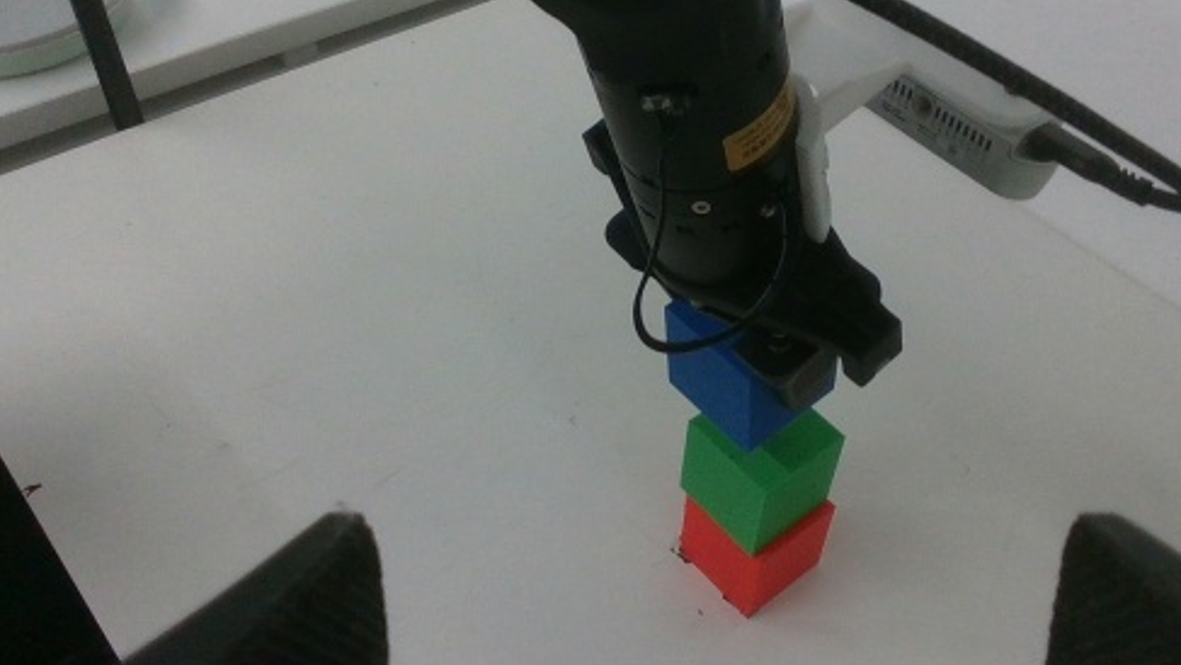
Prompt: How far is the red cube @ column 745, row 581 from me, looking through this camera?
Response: 51.2 cm

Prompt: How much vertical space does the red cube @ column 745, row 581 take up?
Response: 5.5 cm

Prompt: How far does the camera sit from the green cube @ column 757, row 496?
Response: 46.0 cm

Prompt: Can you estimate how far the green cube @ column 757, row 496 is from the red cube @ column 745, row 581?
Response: 7.1 cm

